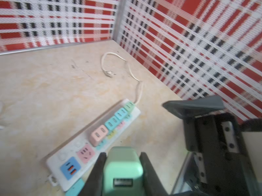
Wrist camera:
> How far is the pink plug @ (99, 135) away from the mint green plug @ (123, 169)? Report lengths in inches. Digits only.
8.4
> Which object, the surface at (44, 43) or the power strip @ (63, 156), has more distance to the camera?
surface at (44, 43)
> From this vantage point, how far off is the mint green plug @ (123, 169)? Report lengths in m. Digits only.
0.073
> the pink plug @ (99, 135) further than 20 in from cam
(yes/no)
No
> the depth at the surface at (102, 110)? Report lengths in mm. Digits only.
400
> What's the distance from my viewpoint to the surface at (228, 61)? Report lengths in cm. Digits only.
51.9
